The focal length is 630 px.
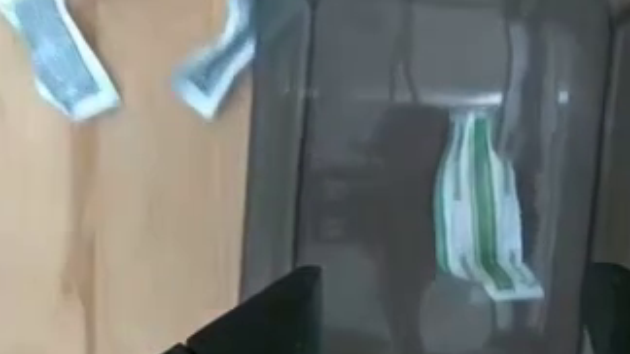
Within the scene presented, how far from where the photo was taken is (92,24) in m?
0.261

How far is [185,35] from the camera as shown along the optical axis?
10.21 inches

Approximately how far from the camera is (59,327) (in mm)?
273

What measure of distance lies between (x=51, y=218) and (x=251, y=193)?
87 mm

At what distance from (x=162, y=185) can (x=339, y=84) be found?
0.083 meters

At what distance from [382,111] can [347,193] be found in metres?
0.035

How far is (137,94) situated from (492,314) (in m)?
0.168

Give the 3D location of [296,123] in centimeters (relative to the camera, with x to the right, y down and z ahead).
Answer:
(-0.6, -2.1, 25.1)

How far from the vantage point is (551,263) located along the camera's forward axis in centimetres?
23.9

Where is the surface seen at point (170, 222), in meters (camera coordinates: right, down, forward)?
(-0.058, 0.019, 0.264)

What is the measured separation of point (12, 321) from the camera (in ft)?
0.897

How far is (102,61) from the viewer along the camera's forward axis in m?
0.263

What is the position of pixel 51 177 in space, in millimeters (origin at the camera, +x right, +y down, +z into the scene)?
(-106, 0, 270)

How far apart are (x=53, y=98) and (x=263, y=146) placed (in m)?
0.087

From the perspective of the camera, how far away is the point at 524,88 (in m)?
0.236

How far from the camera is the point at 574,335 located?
0.785 feet

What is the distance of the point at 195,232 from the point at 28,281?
0.073m

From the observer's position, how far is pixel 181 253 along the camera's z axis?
0.264 meters
